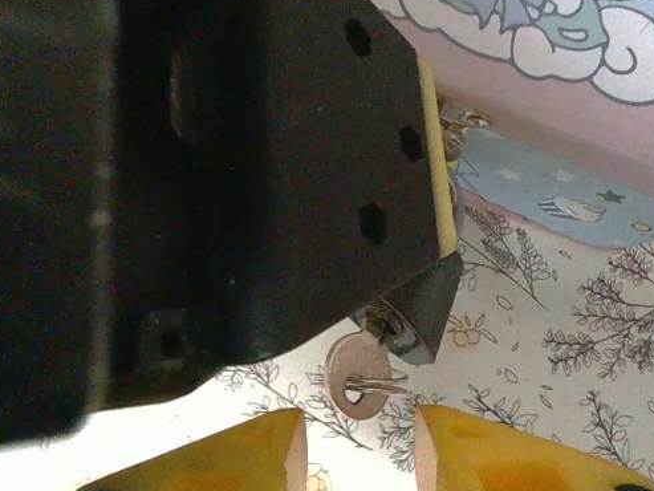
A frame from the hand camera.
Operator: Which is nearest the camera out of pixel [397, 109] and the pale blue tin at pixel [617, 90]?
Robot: Pixel [397, 109] is nearer.
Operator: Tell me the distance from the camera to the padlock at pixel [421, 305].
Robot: I'd estimate 10.6 centimetres.
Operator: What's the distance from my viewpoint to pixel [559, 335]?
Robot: It's about 16.8 centimetres away.
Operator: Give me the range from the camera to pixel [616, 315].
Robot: That's 16.9 centimetres.
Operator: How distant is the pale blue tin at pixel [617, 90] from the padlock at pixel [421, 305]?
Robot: approx 5.9 centimetres
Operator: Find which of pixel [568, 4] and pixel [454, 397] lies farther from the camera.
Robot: The farther one is pixel [454, 397].
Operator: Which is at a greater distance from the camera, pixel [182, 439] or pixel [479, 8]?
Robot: Pixel [182, 439] is more distant.
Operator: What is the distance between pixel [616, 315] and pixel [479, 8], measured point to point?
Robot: 11.9 centimetres
